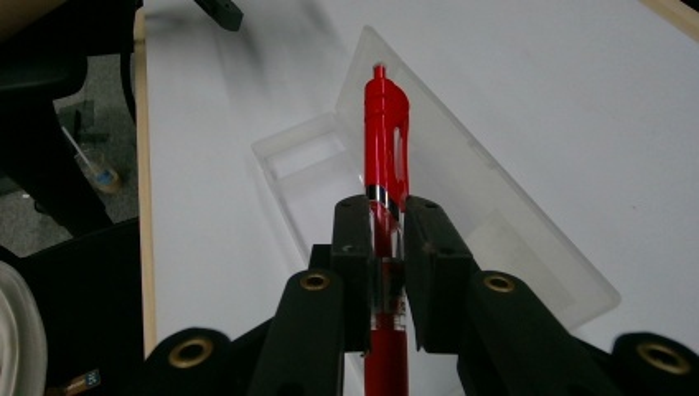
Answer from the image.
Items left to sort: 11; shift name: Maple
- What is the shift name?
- Maple
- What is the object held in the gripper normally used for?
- It is normally used for writing.
- Measured from the camera, is the red pen seen at (384, 155) farther than the spot at pixel (297, 320)?
- yep
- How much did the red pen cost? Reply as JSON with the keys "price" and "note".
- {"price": null, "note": "The price can't be told from the photo."}
- is the spot at pixel (398, 269) behind the spot at pixel (86, 126) depth-wise
- nope
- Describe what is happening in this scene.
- A black gripper is holding a red pen upright between its jaws. Behind it, a clear plastic box lies open on a white table. Part of the floor and some dark objects can be seen on the left.
